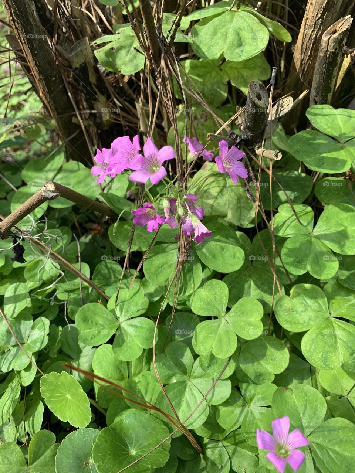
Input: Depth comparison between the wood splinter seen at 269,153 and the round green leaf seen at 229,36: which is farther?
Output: The round green leaf is deeper.
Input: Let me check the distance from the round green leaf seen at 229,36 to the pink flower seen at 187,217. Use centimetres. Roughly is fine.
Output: 15cm or so.
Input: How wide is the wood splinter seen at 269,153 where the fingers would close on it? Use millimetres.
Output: The wood splinter seen at 269,153: about 6mm.
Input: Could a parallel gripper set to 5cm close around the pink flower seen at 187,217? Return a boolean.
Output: True
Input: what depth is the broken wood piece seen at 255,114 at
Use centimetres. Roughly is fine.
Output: Estimated at 30cm.
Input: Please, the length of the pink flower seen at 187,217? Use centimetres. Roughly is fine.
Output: I make the pink flower seen at 187,217 about 3cm.
